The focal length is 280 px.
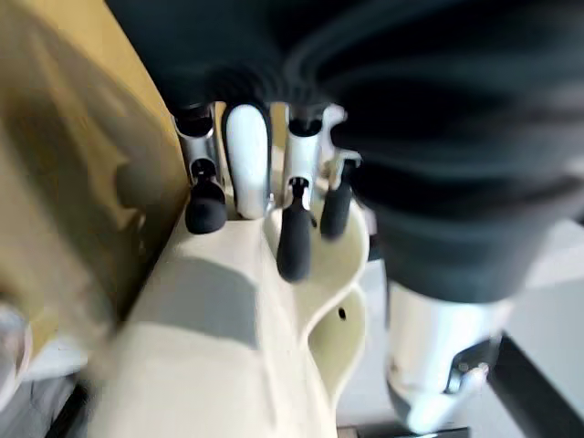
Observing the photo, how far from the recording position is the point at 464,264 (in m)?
0.065

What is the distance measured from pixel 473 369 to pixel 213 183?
0.120m

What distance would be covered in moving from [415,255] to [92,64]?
16.2 cm

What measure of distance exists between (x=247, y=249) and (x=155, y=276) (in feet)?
0.122

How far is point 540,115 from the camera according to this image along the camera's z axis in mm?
44

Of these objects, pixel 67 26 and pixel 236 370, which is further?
pixel 67 26

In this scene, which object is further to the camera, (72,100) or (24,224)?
(72,100)

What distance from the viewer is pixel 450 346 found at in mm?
93

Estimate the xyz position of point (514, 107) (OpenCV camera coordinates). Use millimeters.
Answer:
(33, -20, 43)

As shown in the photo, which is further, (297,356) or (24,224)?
(297,356)

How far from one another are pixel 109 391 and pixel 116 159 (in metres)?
0.116

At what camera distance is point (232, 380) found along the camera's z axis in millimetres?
60

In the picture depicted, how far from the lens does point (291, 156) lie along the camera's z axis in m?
0.112

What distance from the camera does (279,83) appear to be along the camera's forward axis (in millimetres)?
70

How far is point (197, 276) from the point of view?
8.3 cm

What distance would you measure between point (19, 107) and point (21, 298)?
6.4cm

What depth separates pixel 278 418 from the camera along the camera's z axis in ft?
0.203

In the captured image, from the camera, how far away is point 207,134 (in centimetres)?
10.4

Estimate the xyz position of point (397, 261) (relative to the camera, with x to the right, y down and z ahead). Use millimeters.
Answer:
(26, 7, 76)

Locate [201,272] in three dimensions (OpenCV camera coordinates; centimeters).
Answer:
(-2.9, 1.1, 8.5)

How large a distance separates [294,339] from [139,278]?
0.064 m

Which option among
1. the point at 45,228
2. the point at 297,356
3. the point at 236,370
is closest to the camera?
the point at 236,370

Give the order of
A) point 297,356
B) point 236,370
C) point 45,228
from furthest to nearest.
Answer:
point 297,356, point 45,228, point 236,370
